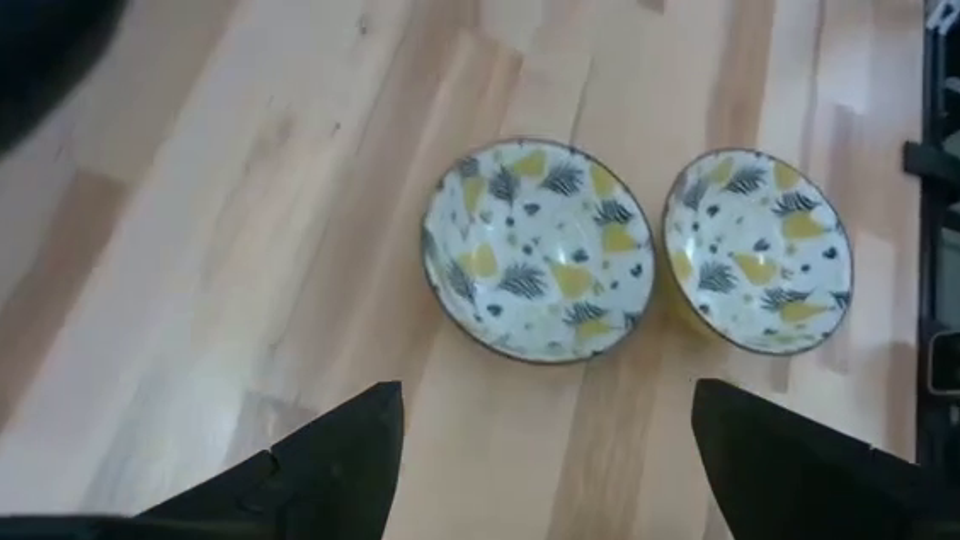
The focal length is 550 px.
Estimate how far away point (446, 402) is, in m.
0.301
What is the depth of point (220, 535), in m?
0.049
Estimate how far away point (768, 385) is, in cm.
34.9
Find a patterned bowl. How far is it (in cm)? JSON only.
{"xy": [756, 239], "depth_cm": 35.3}
